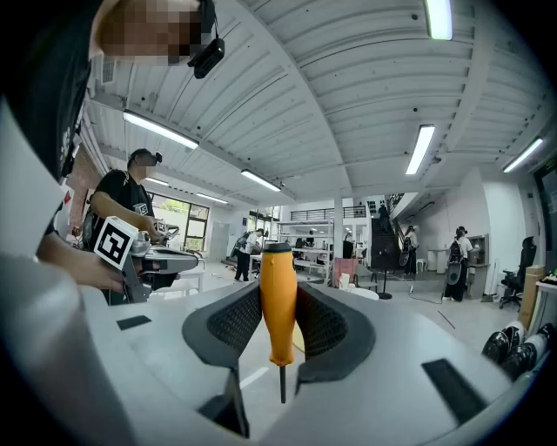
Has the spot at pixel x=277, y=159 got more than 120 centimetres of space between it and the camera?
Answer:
yep
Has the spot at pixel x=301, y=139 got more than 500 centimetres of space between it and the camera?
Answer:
nope
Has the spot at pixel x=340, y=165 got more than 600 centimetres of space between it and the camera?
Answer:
nope
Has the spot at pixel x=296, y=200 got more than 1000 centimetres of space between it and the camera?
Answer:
nope
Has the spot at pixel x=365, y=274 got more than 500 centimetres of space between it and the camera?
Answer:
nope
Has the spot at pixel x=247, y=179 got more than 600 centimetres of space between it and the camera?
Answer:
nope
